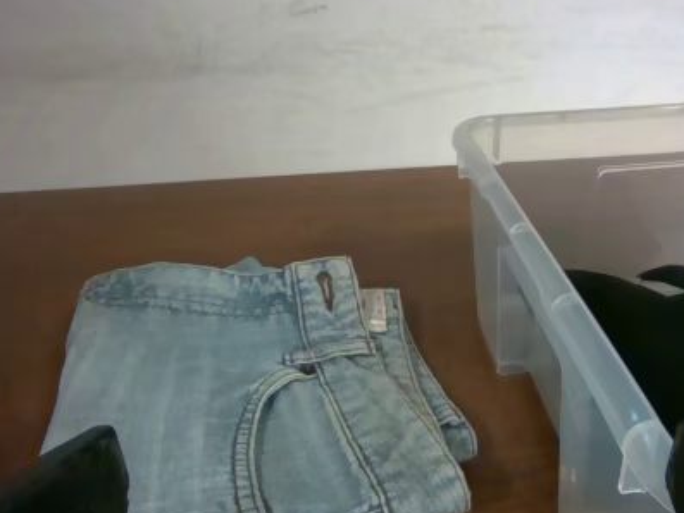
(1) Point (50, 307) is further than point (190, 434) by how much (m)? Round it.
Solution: 0.17 meters
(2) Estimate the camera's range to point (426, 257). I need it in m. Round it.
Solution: 0.47 meters
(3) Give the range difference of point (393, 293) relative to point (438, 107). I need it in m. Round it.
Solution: -0.20 meters
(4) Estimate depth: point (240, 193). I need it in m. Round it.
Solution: 0.60 meters
